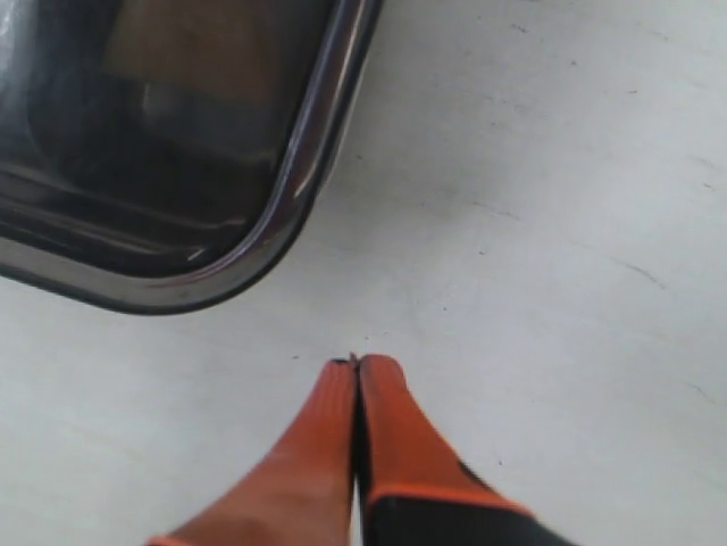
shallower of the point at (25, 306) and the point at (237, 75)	The point at (237, 75).
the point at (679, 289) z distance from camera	20 cm.
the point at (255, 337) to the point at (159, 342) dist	4 cm.
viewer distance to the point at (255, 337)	22 cm.
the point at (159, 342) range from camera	23 cm.
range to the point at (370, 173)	20 cm.
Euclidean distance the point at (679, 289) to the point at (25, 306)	25 cm.
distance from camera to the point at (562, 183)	19 cm.
